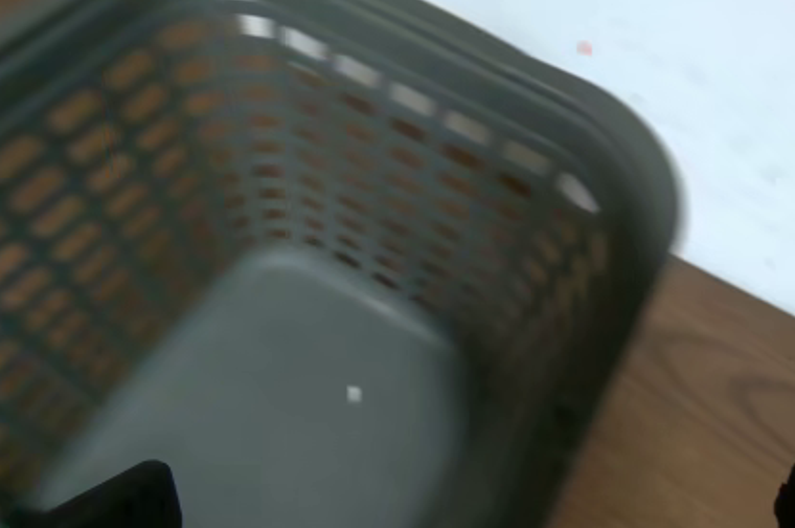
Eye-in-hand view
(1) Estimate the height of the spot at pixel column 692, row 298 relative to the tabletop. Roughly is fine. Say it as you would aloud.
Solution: Zero centimetres.
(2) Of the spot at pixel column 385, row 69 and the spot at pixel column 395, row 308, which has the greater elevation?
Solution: The spot at pixel column 385, row 69.
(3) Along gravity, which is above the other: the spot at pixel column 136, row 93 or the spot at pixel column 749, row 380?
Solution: The spot at pixel column 136, row 93.
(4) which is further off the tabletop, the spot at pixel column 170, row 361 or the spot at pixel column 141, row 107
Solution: The spot at pixel column 141, row 107.
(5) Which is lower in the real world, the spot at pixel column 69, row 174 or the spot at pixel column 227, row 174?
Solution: The spot at pixel column 227, row 174.
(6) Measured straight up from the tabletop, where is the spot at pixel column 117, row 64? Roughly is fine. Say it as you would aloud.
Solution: Twenty-five centimetres.
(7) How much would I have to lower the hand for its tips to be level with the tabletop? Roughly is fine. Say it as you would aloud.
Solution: Thirty-nine centimetres.
